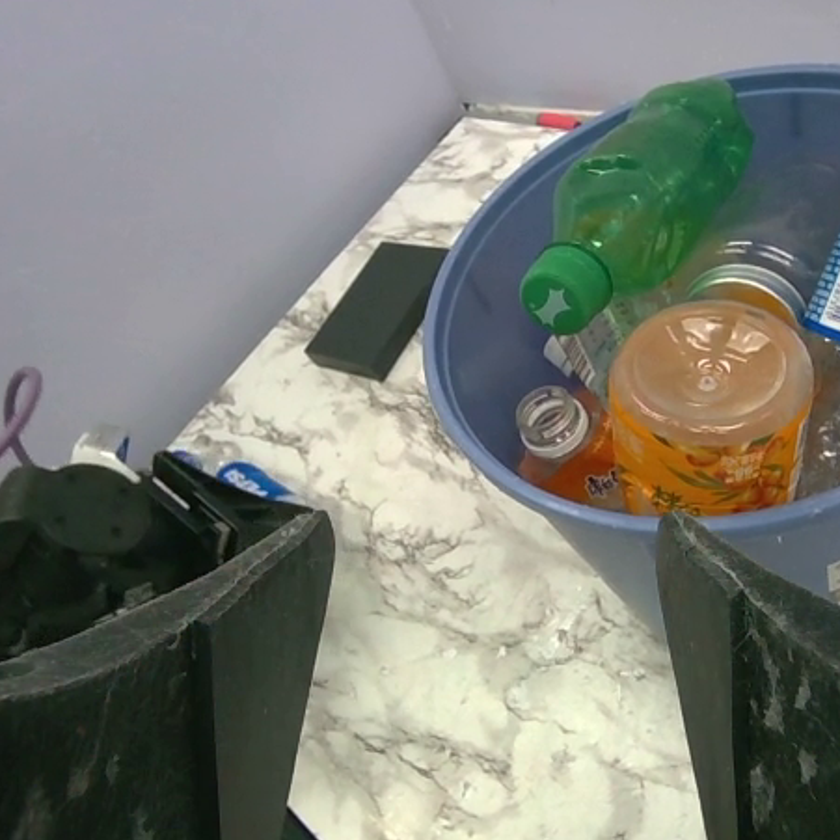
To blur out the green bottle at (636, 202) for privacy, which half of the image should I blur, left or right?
right

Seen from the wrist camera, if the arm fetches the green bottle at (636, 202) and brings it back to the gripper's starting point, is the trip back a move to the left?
yes

